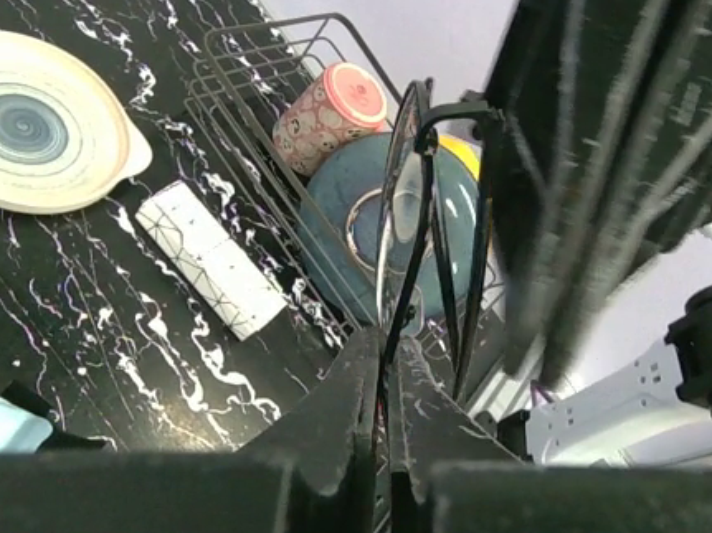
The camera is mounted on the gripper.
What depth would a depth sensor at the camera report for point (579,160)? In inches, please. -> approx. 5.1 inches
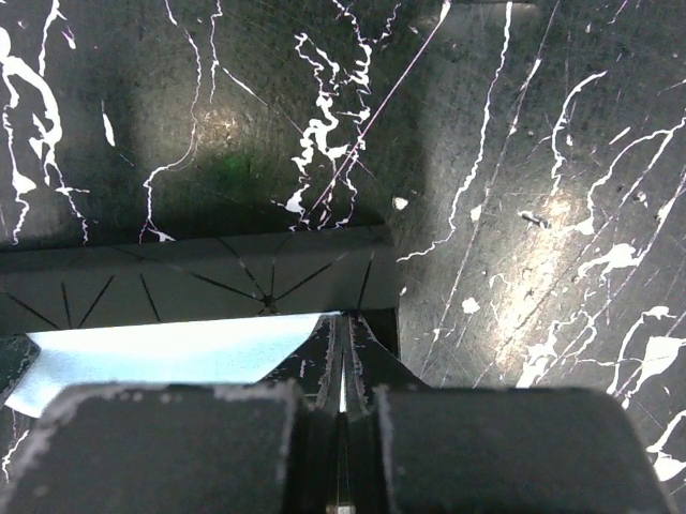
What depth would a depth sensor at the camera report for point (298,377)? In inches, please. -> approx. 3.4 inches
